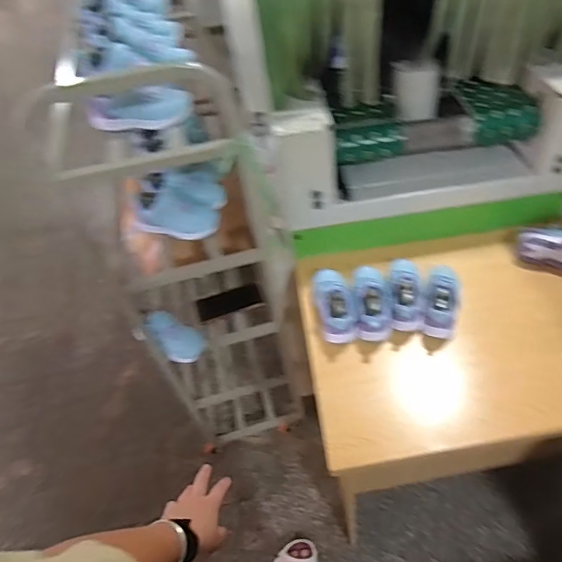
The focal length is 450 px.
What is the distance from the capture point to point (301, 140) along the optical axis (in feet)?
2.631

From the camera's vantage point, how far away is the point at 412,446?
2.262 ft

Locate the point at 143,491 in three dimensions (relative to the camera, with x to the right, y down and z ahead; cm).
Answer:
(-46.5, 73.1, 159.2)

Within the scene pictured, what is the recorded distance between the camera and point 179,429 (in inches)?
65.49

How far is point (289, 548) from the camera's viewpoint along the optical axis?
49.59 inches

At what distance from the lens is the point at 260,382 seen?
4.853 feet

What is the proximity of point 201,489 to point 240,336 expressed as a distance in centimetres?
45.9

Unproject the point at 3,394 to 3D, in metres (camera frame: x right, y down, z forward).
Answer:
(-1.098, 0.465, 1.946)

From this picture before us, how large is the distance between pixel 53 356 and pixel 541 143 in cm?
191.8

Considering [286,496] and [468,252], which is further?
[286,496]

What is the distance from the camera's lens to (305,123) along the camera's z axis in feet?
2.684

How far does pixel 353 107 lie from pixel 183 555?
814 mm

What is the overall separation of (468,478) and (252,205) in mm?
1125

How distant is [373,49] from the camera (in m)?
0.836

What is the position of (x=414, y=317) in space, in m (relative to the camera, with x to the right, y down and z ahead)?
(0.255, 0.071, 0.833)

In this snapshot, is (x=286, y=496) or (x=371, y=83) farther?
(x=286, y=496)

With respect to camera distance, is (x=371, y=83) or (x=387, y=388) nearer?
(x=387, y=388)

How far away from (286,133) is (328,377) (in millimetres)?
431

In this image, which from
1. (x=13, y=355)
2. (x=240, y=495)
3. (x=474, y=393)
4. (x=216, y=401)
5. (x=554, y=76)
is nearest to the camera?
(x=474, y=393)

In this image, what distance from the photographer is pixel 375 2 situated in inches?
30.79

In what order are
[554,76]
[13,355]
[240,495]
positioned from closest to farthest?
[554,76] < [240,495] < [13,355]

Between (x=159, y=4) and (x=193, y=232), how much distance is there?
0.557 meters

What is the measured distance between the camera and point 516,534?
1226 millimetres
